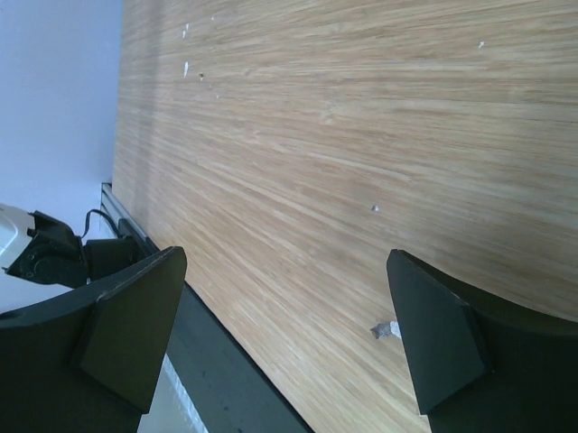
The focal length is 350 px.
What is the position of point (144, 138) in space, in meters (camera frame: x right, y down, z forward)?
(-0.209, -0.112, 0.506)

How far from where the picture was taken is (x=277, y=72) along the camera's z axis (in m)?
0.247

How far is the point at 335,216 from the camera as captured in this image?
0.202 metres

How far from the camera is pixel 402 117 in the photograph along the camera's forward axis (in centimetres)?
16.7

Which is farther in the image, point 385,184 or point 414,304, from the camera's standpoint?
point 385,184

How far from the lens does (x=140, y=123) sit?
523 millimetres

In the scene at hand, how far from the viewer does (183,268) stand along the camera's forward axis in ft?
0.498

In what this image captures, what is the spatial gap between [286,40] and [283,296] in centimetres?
17.4

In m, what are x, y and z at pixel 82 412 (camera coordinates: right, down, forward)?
(-0.047, 0.045, 0.080)

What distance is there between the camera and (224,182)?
0.310 meters

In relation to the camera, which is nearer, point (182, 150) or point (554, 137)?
point (554, 137)

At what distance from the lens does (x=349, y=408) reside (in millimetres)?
195

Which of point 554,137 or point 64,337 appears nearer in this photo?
point 64,337

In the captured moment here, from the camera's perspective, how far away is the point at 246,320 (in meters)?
0.283

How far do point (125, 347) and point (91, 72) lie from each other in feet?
2.432

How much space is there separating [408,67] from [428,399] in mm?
139

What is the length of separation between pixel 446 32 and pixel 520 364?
5.42 inches
